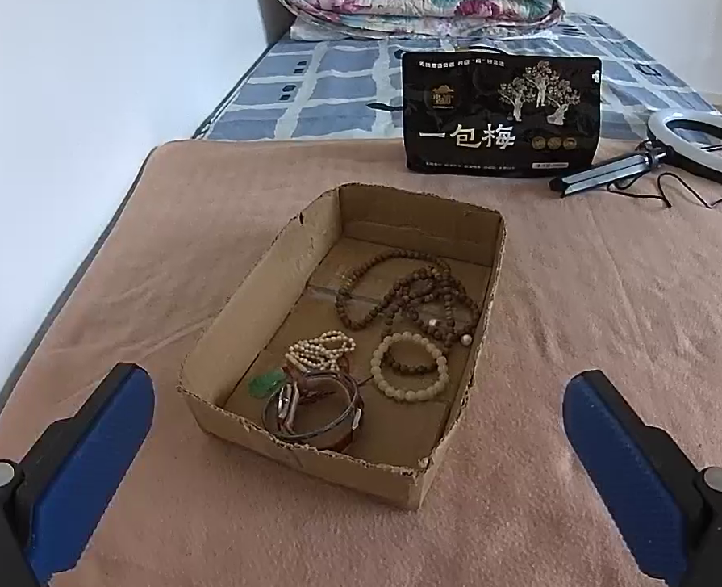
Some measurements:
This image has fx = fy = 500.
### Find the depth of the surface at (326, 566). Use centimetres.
Close to 27.1 cm.

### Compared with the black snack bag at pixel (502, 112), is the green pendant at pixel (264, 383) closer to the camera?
yes

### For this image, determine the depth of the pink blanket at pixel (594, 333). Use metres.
I'd estimate 0.389 m.

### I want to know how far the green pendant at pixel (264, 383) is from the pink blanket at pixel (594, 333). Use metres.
My estimate is 0.270 m.

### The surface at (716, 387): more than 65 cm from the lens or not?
no

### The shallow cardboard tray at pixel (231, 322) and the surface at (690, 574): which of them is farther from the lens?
The shallow cardboard tray at pixel (231, 322) is the farther one.

